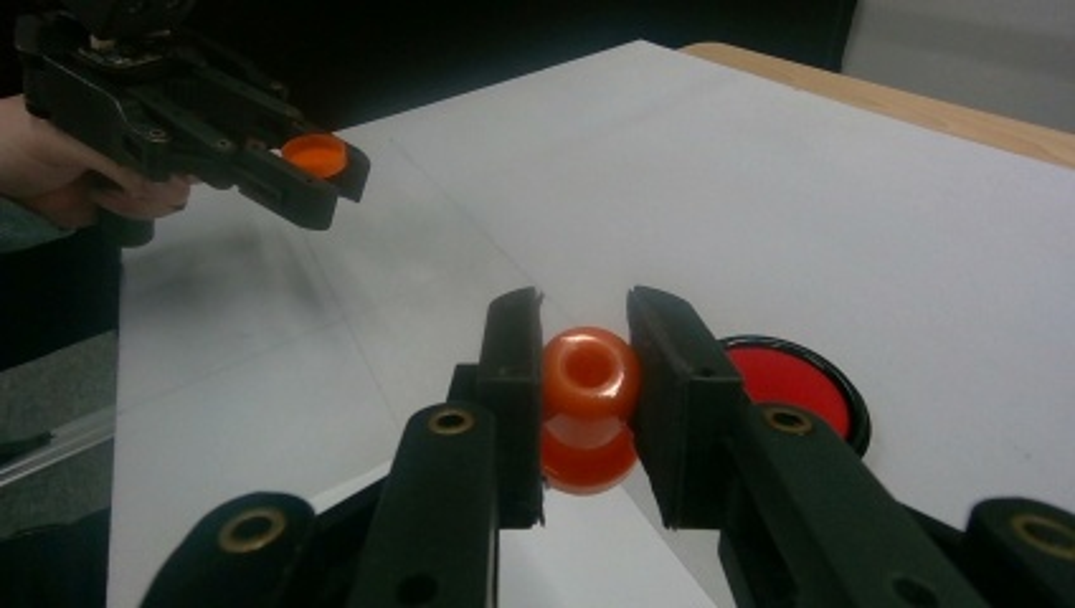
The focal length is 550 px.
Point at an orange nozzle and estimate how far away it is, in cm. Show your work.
Position in the image: (315, 150)
Edges: (285, 157), (346, 157)
Size in pixels = 346 - 285 = 61 px
True size ~ 2.5 cm
Distance from the camera = focal length * true size / size in pixels = 550 * 2.5 / 61 = 22.5 cm
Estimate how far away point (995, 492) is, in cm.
17.8
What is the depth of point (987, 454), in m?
0.188
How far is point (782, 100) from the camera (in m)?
0.428
